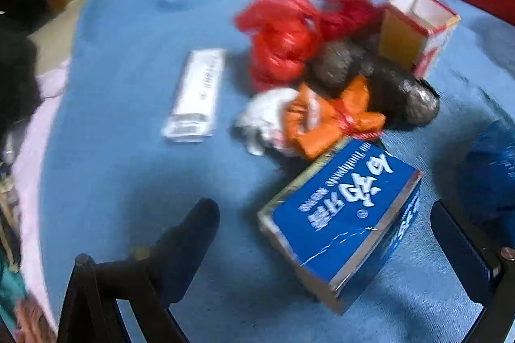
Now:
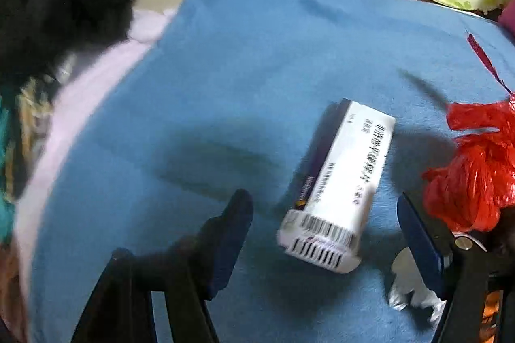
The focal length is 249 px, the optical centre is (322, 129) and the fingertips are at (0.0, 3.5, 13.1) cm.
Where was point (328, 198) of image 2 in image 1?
[185, 104]
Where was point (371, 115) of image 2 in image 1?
[207, 52]
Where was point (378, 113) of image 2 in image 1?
[213, 50]
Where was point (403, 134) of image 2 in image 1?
[237, 56]
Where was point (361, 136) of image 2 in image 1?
[201, 66]
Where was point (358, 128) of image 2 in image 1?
[198, 62]
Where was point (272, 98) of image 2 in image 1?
[150, 77]
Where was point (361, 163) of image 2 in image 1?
[202, 79]
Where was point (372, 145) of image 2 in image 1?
[209, 68]
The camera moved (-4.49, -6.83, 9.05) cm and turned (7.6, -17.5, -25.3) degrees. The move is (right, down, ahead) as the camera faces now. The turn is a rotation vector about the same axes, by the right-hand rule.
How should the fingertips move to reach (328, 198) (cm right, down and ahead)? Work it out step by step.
Match in image 1: (185, 104)
Lens distortion: too large to triangulate
Depth by eye ≈ 13.3 cm
Right of the camera = (x − centre x) × depth ÷ focal length = (328 − 322) × 13.3 ÷ 249 = 0.3 cm
Down from the camera = (y − centre y) × depth ÷ focal length = (198 − 129) × 13.3 ÷ 249 = 3.7 cm
From the fingertips = (right, down, depth) − fingertips = (0.3, 3.7, 13.3) − (0.0, 3.5, 13.1) = (0.3, 0.2, 0.2) cm
Would the fingertips close on that exact spot? yes
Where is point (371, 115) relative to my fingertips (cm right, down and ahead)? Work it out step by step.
Match in image 1: (207, 52)
Lens distortion: too large to triangulate
Depth by eye ≈ 18.3 cm
Right of the camera = (x − centre x) × depth ÷ focal length = (371 − 322) × 18.3 ÷ 249 = 3.6 cm
Down from the camera = (y − centre y) × depth ÷ focal length = (115 − 129) × 18.3 ÷ 249 = -1.0 cm
From the fingertips = (right, down, depth) − fingertips = (3.6, -1.0, 18.3) − (0.0, 3.5, 13.1) = (3.6, -4.5, 5.2) cm
Would the fingertips close on that exact spot? no
